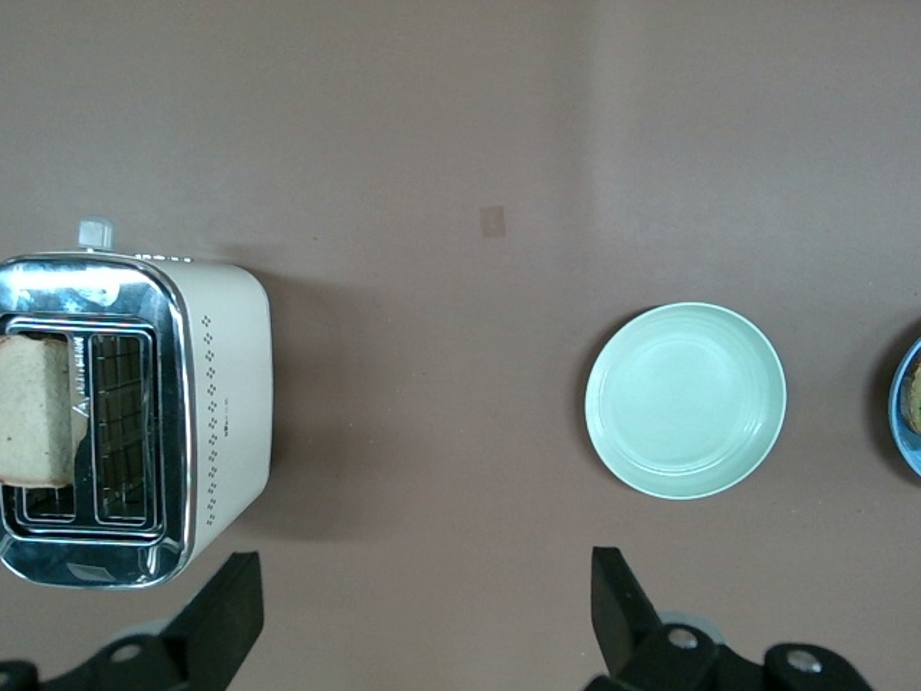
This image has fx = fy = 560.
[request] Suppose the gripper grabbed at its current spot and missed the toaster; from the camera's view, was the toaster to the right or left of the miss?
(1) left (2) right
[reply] 1
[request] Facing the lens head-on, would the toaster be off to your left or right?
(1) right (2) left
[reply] 1
